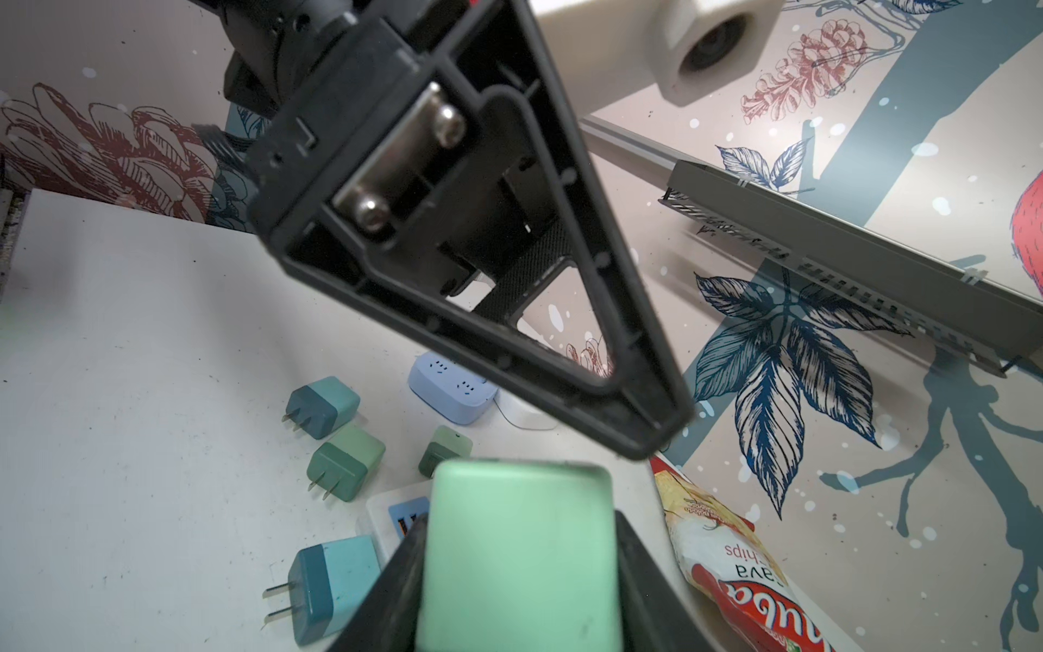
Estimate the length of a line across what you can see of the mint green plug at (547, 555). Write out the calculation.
Actual span ~ 3.9 cm
Edge pixels: (425, 555), (616, 555)
Span in pixels = 616 - 425 = 191 px
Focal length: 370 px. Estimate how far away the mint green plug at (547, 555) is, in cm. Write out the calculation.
Distance = focal length * actual span / span in pixels = 370 * 3.9 / 191 = 7.6 cm
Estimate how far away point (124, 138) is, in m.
0.471
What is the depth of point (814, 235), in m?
0.421
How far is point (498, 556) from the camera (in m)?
0.074
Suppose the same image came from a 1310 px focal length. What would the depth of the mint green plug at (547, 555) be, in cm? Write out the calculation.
Distance = focal length * actual span / span in pixels = 1310 * 3.9 / 191 = 26.7 cm
